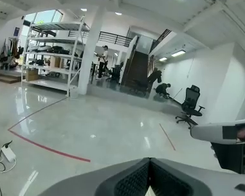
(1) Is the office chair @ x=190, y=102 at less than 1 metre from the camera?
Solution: nope
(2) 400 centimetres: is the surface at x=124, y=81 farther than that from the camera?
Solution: yep
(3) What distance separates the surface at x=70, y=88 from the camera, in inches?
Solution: The camera sees the surface at x=70, y=88 at a depth of 97.2 inches.
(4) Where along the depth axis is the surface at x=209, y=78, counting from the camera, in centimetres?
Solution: In camera coordinates, the surface at x=209, y=78 has a depth of 224.7 centimetres.
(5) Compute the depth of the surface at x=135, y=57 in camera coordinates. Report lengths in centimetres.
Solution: The surface at x=135, y=57 has a depth from the camera of 669.1 centimetres.
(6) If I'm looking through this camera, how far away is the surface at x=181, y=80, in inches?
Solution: Seen from the camera, the surface at x=181, y=80 lies at a depth of 153.8 inches.
